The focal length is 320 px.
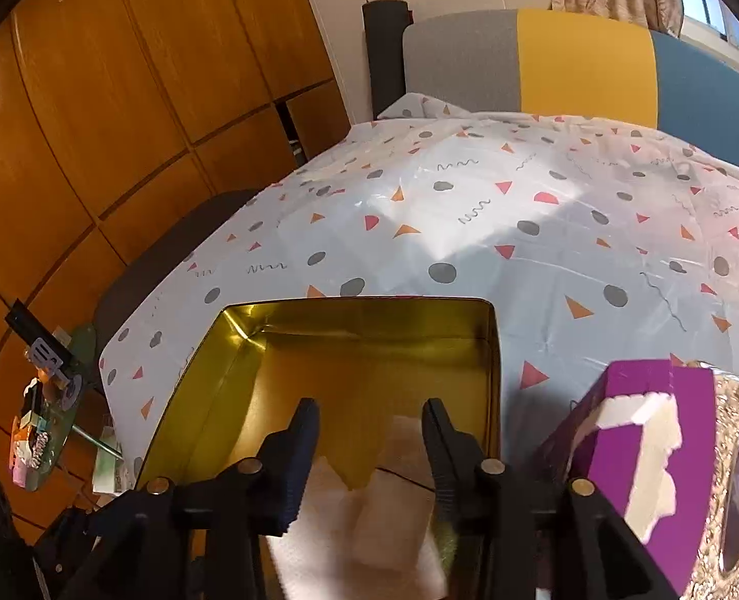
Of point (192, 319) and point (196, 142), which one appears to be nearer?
point (192, 319)

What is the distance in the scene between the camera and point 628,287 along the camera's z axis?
26.8cm

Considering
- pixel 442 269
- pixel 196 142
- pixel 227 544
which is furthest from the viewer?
pixel 196 142

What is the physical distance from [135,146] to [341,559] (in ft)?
3.58

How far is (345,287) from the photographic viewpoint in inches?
14.51

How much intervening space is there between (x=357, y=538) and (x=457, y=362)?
0.17m

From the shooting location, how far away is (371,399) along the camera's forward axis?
0.26 m

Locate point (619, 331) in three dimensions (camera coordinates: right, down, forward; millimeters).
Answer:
(248, 26, 239)

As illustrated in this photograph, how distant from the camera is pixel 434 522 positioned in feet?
0.54

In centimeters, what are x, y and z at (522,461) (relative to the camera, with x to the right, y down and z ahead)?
(11.5, 12.0, 19.3)

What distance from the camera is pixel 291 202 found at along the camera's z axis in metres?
0.60

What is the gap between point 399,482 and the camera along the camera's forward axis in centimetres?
18.3

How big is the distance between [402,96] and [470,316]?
99.8 centimetres

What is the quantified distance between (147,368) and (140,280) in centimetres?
36.4

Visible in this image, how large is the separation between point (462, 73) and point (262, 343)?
896mm

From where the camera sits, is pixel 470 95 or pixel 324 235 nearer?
pixel 324 235

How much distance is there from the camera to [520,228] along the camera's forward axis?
1.212 feet

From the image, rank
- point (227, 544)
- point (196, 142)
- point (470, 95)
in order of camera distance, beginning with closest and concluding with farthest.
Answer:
point (227, 544) < point (470, 95) < point (196, 142)

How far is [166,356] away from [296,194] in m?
0.41

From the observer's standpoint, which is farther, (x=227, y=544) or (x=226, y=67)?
(x=226, y=67)

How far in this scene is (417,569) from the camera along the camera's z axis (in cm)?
14.6

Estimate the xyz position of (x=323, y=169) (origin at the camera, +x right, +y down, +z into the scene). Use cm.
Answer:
(-11.1, -31.7, 71.0)

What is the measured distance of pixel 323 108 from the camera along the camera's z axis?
123.2cm
